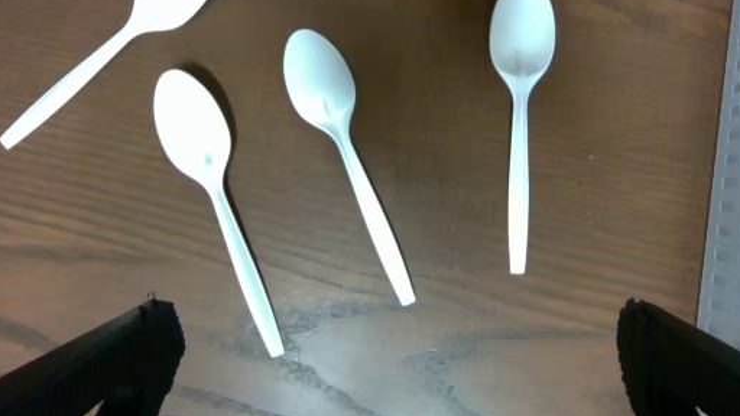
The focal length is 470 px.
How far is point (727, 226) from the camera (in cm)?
25.7
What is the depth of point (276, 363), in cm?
26.4
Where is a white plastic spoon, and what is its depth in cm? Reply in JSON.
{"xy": [523, 25], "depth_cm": 26.4}
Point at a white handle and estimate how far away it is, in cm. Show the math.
Pixel: (243, 263)
Endpoints: (213, 191), (279, 354)
Apparent span = √((279 - 213)² + (354 - 191)²) = 176 px
True span ≈ 9.9 cm
Distance from the camera = focal length × true span / apparent span = 470 × 9.9 / 176 = 26.4 cm
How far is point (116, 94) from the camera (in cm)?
27.1
